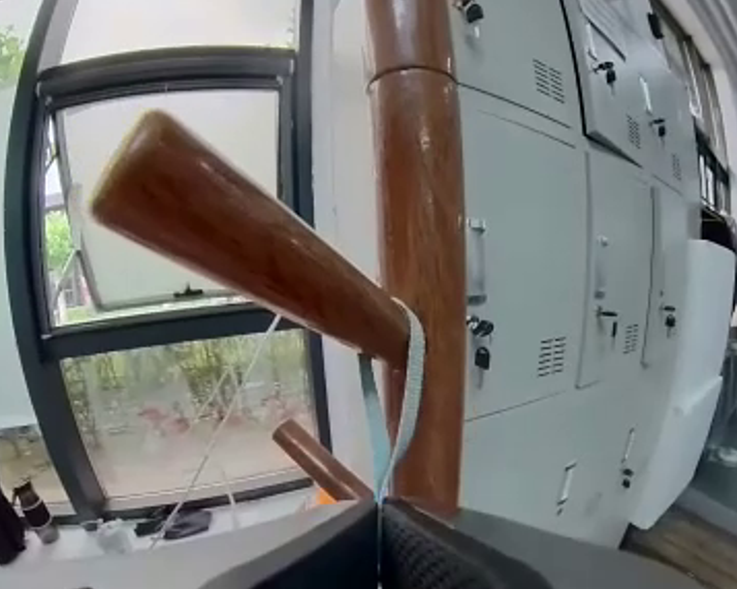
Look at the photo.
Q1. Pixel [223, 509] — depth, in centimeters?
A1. The camera is 90.2cm from pixel [223, 509].

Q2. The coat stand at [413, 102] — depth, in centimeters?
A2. The camera is 10.6cm from the coat stand at [413, 102].

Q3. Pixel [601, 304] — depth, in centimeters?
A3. The camera is 48.5cm from pixel [601, 304].

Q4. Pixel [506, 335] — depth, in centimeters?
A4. The camera is 40.3cm from pixel [506, 335].

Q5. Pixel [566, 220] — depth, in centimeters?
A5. The camera is 43.5cm from pixel [566, 220].

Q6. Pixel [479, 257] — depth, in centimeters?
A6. The camera is 37.8cm from pixel [479, 257].

